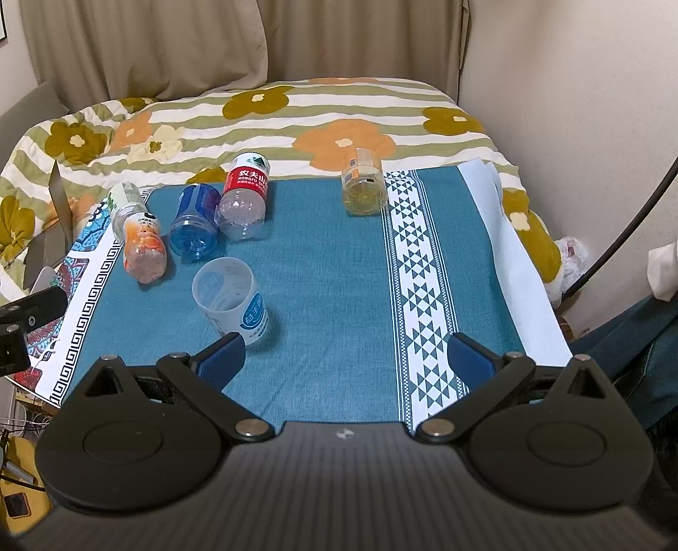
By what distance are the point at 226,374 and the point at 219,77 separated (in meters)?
1.531

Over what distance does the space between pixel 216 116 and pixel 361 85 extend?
577 mm

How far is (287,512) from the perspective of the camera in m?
0.035

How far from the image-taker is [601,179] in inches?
22.53

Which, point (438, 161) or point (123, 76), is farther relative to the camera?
point (123, 76)

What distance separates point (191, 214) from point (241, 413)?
0.338 m

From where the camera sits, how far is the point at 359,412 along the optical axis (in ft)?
0.871

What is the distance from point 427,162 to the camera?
31.10 inches

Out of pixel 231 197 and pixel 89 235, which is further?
pixel 89 235

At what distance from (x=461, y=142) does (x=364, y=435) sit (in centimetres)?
93.3

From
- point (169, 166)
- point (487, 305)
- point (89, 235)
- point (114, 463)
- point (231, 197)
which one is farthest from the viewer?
point (169, 166)

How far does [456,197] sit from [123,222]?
1.587 feet

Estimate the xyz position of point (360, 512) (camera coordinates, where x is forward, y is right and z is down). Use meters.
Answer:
(0.036, 0.002, 0.037)

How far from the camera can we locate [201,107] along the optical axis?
1062 mm

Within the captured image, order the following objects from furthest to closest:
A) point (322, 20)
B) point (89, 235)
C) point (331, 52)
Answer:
1. point (331, 52)
2. point (322, 20)
3. point (89, 235)

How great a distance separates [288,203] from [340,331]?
0.213m

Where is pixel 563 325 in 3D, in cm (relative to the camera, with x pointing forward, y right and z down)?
(74.9, 64.2, 19.0)

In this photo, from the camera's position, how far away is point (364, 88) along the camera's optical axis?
109.7 cm

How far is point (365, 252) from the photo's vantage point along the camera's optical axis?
1.259 feet

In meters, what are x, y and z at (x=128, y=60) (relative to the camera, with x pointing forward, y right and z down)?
(1.058, -1.072, -0.995)

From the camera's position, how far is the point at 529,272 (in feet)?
0.954

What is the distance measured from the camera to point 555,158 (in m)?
0.746

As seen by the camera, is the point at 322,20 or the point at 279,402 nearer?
the point at 279,402
